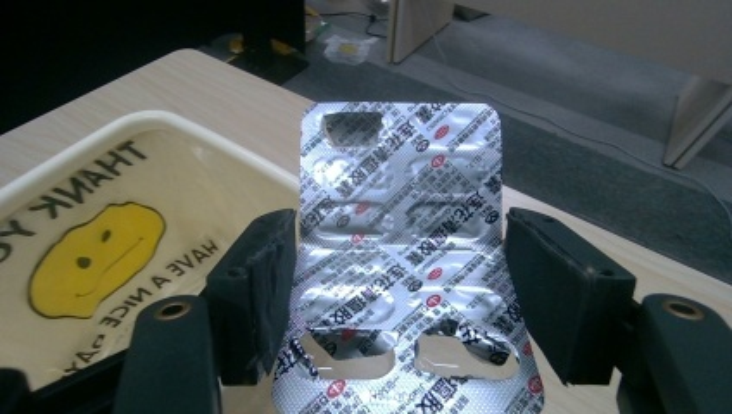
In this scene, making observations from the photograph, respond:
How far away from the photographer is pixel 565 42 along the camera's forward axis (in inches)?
72.11

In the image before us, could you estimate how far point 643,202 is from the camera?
121.0 centimetres

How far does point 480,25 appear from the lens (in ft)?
6.264

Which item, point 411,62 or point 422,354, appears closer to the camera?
point 422,354

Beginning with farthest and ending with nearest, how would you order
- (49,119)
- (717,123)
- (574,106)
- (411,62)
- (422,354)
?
(411,62) > (574,106) > (717,123) > (49,119) > (422,354)

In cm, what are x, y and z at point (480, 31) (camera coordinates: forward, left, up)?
(186.8, -57.7, 87.6)

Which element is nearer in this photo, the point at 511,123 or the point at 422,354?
the point at 422,354

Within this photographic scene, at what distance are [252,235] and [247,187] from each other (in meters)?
0.141

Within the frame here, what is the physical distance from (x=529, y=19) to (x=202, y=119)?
127.3 centimetres

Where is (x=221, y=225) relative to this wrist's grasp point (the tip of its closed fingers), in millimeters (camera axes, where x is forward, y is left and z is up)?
(169, 117, -7)

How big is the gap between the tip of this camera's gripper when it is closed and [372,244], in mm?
20

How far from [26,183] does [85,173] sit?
2.6 centimetres

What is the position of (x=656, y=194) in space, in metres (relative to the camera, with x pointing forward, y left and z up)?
(1.232, -0.965, 0.043)

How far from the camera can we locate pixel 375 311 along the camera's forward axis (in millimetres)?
85

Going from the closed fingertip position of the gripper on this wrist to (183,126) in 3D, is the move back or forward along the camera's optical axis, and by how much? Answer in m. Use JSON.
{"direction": "forward", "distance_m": 0.100}

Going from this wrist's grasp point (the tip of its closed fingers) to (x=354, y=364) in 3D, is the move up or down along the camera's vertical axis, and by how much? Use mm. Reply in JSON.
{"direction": "down", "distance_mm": 27}

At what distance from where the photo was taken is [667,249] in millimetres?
1103

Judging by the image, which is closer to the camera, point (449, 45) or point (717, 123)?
point (717, 123)

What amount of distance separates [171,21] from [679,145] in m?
1.772

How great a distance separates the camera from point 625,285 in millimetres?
66

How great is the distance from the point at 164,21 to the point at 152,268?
1253 mm

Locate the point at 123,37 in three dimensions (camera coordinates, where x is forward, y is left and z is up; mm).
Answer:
(1118, 727, 511)

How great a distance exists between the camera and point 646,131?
1.426 metres

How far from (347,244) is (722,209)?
1.595 meters

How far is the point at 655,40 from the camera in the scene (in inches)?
44.82

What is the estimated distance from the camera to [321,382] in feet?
0.256

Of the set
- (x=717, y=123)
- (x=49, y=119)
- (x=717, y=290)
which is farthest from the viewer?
(x=717, y=123)
